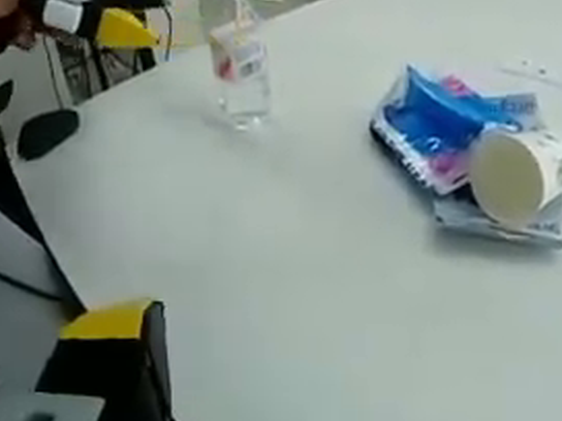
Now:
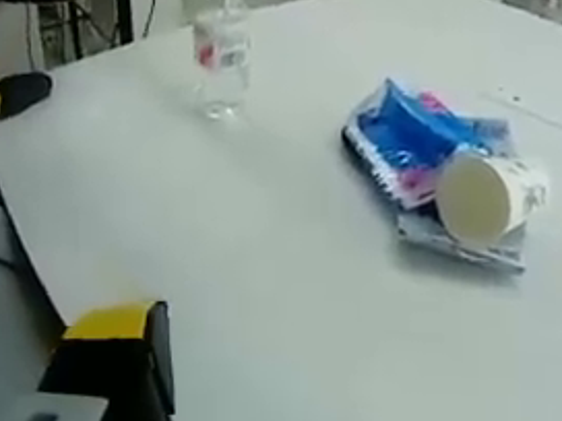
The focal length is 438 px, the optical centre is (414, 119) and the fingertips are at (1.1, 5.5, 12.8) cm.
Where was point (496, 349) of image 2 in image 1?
[542, 327]
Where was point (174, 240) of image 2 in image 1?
[211, 252]
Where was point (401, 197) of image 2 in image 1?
[435, 183]
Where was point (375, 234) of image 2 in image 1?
[411, 223]
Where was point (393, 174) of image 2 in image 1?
[424, 162]
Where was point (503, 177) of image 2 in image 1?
[533, 152]
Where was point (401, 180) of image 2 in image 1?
[433, 167]
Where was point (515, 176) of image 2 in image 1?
[546, 149]
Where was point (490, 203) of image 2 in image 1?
[523, 179]
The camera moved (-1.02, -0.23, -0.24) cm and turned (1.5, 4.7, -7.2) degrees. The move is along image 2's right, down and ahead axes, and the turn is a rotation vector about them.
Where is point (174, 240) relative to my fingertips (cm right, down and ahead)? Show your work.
Same point in image 1: (211, 252)
Lens distortion: too large to triangulate
Estimated depth ≈ 29.7 cm
Right of the camera ≈ -18.9 cm
Down from the camera ≈ 9.6 cm
From the fingertips = (right, down, depth) − fingertips = (-18.9, 9.6, 29.7) − (1.1, 5.5, 12.8) = (-20.0, 4.1, 16.9) cm
If I closed now, would that point be between the fingertips? no
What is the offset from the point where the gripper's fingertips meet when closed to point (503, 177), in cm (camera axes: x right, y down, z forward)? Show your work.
Same point in image 1: (533, 152)
Lens distortion: too large to triangulate
Estimated depth ≈ 31.1 cm
Right of the camera ≈ 6.4 cm
Down from the camera ≈ 4.3 cm
From the fingertips = (right, down, depth) − fingertips = (6.4, 4.3, 31.1) − (1.1, 5.5, 12.8) = (5.3, -1.2, 18.3) cm
If I closed now, would that point be between the fingertips? no
